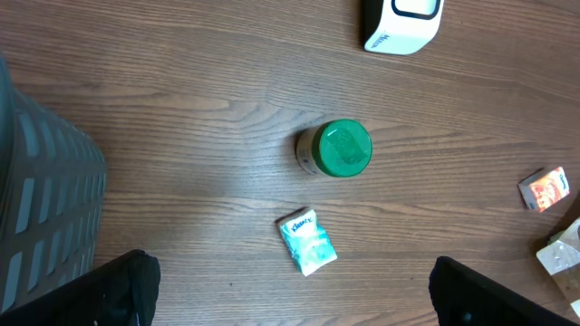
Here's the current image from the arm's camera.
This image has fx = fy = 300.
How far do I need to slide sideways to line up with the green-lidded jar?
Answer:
49 mm right, approximately.
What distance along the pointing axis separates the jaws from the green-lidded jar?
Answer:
The green-lidded jar: 227 mm.
